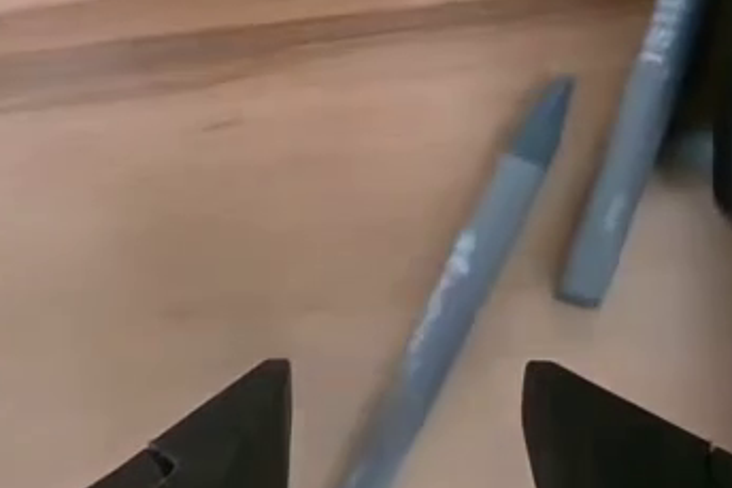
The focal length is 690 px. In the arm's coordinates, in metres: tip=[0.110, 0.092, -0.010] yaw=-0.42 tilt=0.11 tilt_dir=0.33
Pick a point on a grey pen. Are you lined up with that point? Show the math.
Grey pen: at (479, 254)
Spot straight below the gripper: (411, 377)
Offset right in the image ≈ 0.010 m
Offset up in the image ≈ 0.020 m
Image right, in the arm's axes = (cos(yaw), sin(yaw)) = (cos(-0.42), sin(-0.42)) = (0.913, -0.408)
Image up, in the arm's axes = (-sin(yaw), cos(yaw)) = (0.408, 0.913)
Move = offset right * image right + offset up * image up = 0.010 * (0.913, -0.408) + 0.020 * (0.408, 0.913) = (0.017, 0.014) m
Goal = tip + move = (0.110, 0.092) + (0.017, 0.014) = (0.127, 0.106) m
Length of the move = sqrt(0.017^2 + 0.014^2) = 0.022 m
Lined up (within 0.02 m)? 0.022 >= 0.02, so no
